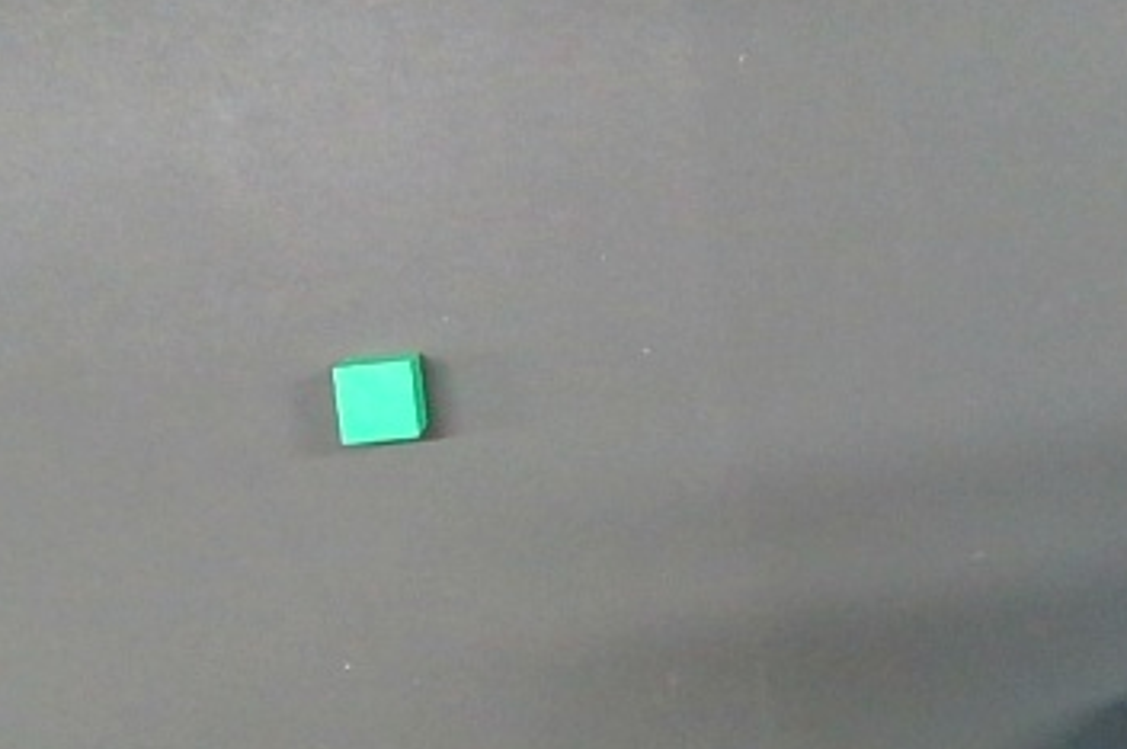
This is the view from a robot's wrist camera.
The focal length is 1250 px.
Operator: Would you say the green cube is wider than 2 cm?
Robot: Yes.
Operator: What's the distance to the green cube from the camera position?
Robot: It's roughly 56.8 cm from the lens.
